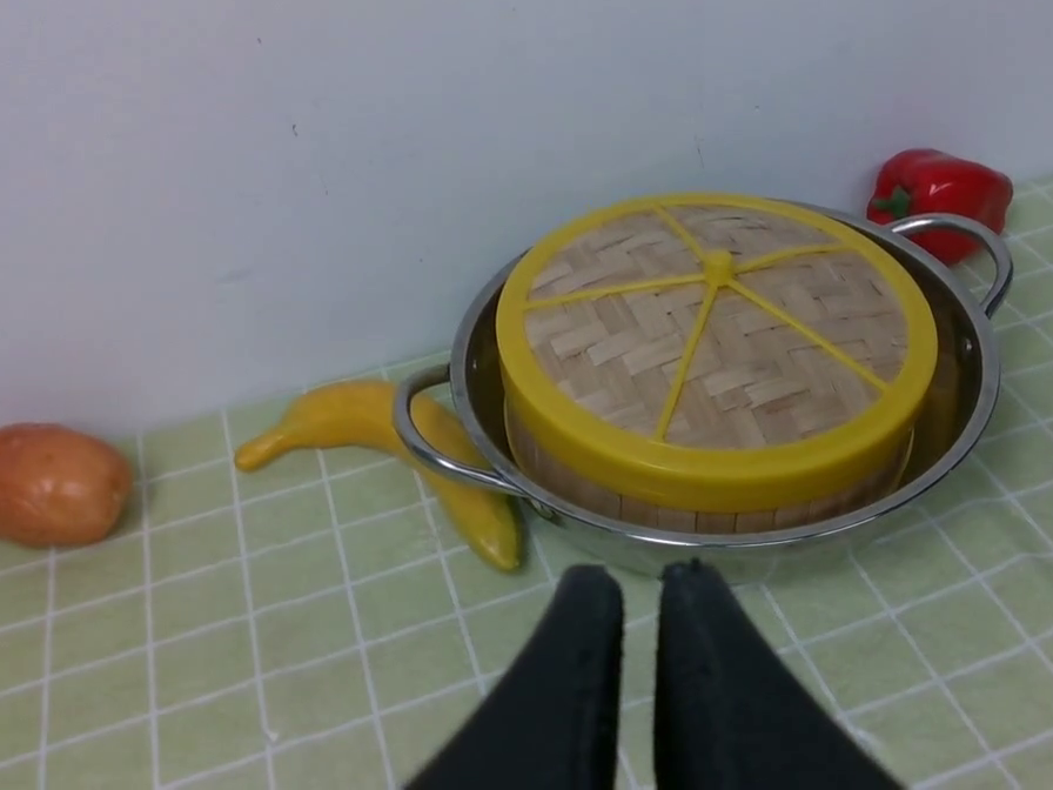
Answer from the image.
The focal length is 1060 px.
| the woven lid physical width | 8.2 inches |
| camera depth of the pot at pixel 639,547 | 18.7 inches |
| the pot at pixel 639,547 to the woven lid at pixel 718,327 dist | 4.4 inches |
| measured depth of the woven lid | 19.8 inches |
